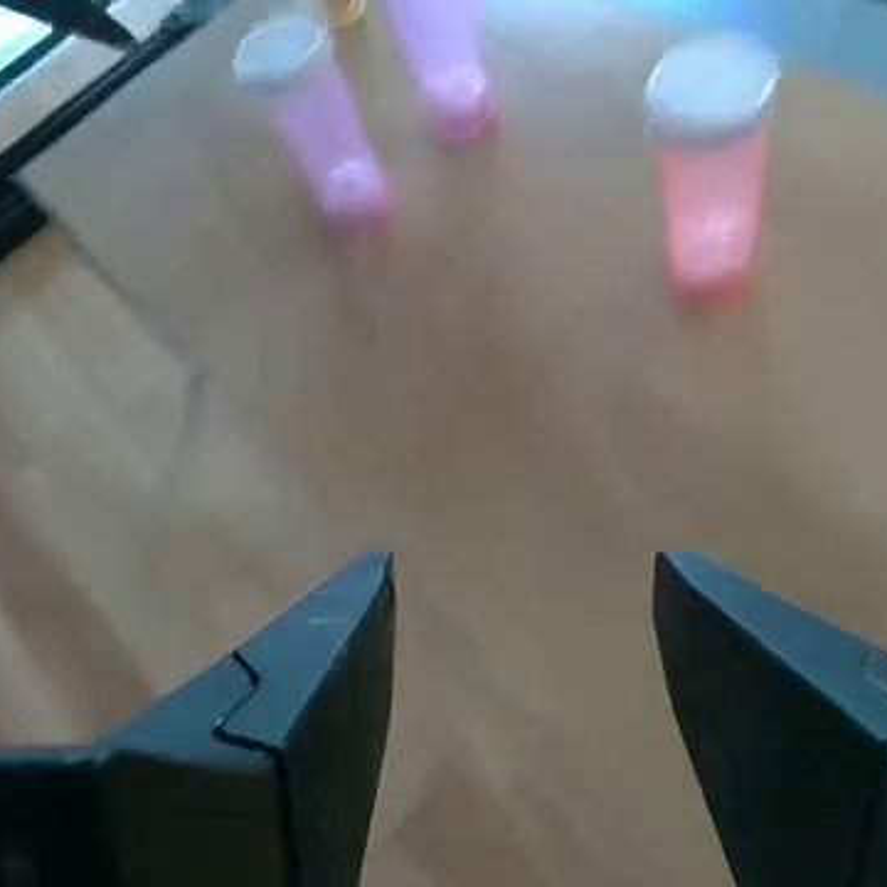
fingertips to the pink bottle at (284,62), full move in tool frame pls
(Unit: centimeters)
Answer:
left: 5.8 centimetres, up: 7.6 centimetres, forward: 13.8 centimetres
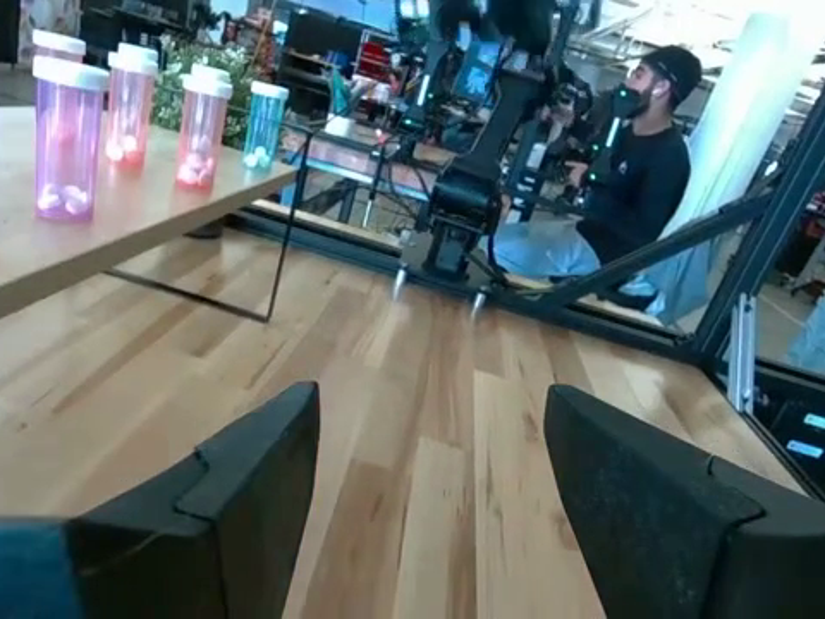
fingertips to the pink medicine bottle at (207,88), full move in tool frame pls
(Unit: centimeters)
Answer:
left: 11.4 centimetres, up: 6.8 centimetres, forward: 23.5 centimetres
